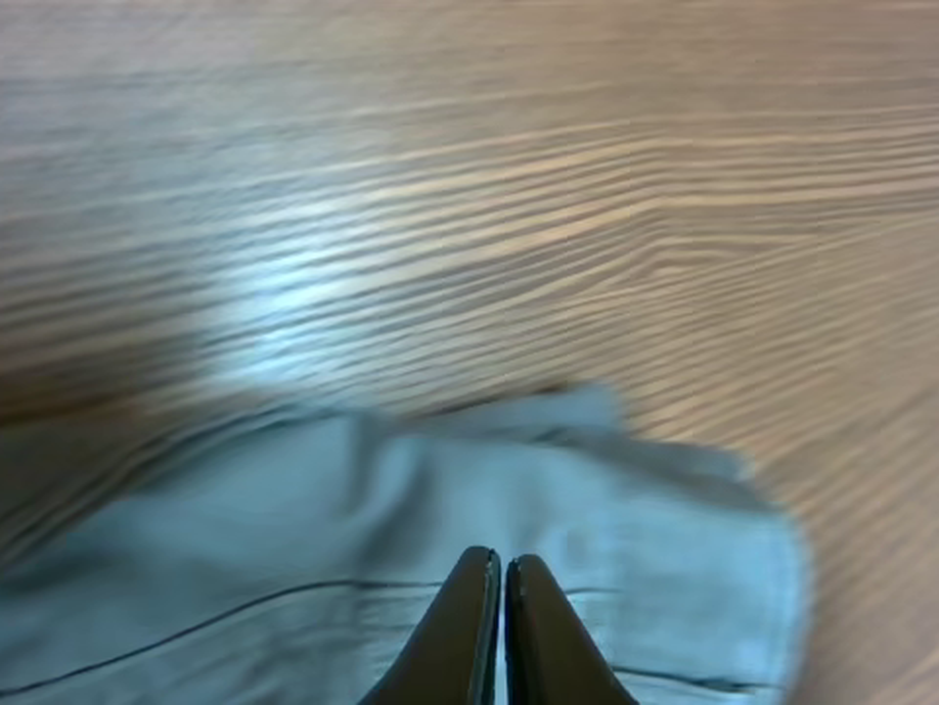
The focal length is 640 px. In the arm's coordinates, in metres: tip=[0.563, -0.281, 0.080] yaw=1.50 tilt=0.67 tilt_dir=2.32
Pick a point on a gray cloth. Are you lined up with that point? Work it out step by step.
Gray cloth: pixel (270, 568)
Where the gripper would land if lowered straight down: (356, 485)
Error right in the picture: about -0.021 m
Error up in the picture: about -0.019 m
Picture right, in the arm's axes = (cos(yaw), sin(yaw)) = (cos(1.50), sin(1.50)) = (0.071, 0.997)
Picture up, in the arm's axes = (-sin(yaw), cos(yaw)) = (-0.997, 0.071)
Move = error right * picture right + error up * picture up = -0.021 * (0.071, 0.997) + (-0.019) * (-0.997, 0.071) = (0.017, -0.022) m
Goal = tip + move = (0.563, -0.281) + (0.017, -0.022) = (0.580, -0.303) m
Distance to move = sqrt(0.017^2 + (-0.022)^2) = 0.028 m
Lined up (within 0.02 m)? 0.028 >= 0.02, so no
